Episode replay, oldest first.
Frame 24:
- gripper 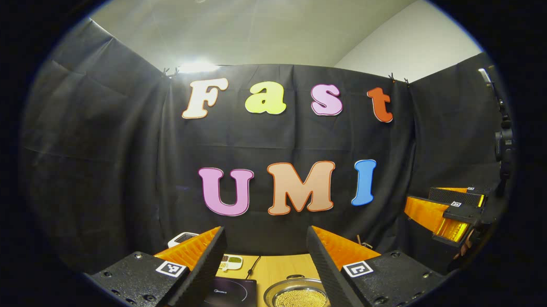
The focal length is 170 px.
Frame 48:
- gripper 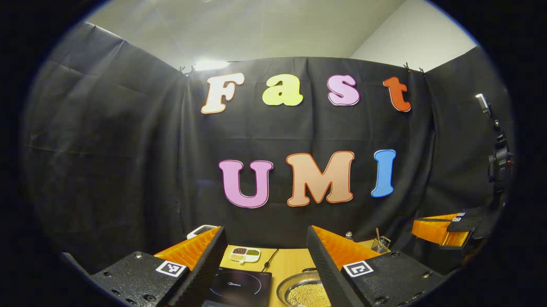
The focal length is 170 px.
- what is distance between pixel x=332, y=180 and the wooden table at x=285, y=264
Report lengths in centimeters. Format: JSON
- {"answer_cm": 56.2}
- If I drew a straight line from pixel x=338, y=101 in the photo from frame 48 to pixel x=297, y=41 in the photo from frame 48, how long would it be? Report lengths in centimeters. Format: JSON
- {"answer_cm": 179.4}
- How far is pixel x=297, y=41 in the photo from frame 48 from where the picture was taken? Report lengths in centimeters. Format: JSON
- {"answer_cm": 184.6}
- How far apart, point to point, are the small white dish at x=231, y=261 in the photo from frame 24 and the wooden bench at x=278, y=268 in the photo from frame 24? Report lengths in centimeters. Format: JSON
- {"answer_cm": 26.1}
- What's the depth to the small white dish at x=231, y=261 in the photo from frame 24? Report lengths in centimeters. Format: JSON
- {"answer_cm": 71.6}
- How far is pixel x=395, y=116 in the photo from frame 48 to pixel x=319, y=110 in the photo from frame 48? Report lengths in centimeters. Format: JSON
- {"answer_cm": 47.4}
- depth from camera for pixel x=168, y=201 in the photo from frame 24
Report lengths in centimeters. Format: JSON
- {"answer_cm": 84.9}
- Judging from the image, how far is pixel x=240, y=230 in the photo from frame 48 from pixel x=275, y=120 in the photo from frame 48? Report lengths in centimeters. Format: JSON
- {"answer_cm": 76.2}
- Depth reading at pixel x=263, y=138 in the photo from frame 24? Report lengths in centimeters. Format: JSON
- {"answer_cm": 88.8}
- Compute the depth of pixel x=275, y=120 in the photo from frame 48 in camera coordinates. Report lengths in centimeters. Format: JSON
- {"answer_cm": 90.0}
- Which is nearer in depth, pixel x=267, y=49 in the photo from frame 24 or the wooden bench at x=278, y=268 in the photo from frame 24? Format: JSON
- {"answer": "wooden bench at x=278, y=268 in the photo from frame 24"}
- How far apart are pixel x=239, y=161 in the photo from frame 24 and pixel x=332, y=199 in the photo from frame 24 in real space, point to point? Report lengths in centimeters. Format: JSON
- {"answer_cm": 56.4}
